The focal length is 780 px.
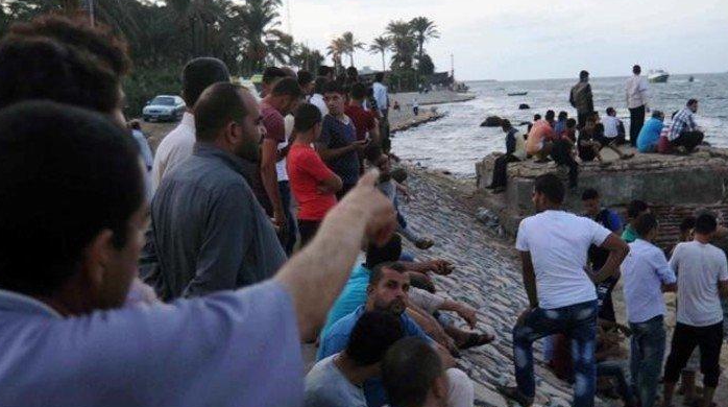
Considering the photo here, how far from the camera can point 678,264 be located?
833 centimetres

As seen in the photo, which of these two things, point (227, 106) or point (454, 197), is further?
point (454, 197)

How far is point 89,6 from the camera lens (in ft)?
34.4

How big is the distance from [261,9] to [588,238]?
218 feet

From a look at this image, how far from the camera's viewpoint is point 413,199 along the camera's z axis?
1817 cm

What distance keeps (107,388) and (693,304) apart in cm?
803

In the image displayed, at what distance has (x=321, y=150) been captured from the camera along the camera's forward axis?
8702mm

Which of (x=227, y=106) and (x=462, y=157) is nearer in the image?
(x=227, y=106)

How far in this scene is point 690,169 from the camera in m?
16.8

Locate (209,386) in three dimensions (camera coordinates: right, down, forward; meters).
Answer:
(-0.24, 0.29, 1.26)

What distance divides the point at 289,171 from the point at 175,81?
45.5 meters

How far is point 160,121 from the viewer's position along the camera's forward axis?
127ft

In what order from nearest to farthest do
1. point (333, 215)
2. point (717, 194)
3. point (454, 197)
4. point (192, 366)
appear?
point (192, 366)
point (333, 215)
point (717, 194)
point (454, 197)

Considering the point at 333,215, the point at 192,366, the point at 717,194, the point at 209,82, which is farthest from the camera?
the point at 717,194

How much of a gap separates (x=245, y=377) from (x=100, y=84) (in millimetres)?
942

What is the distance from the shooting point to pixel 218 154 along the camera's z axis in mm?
3667

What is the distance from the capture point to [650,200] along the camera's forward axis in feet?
56.1

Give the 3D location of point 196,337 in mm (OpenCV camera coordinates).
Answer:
(-260, 210, 1267)

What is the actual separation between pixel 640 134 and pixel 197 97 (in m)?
16.4

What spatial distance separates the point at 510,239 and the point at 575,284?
12.6 meters

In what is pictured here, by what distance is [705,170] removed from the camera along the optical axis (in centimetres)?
1674

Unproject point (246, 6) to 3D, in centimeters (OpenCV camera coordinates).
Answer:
(-1001, -1700, 6864)
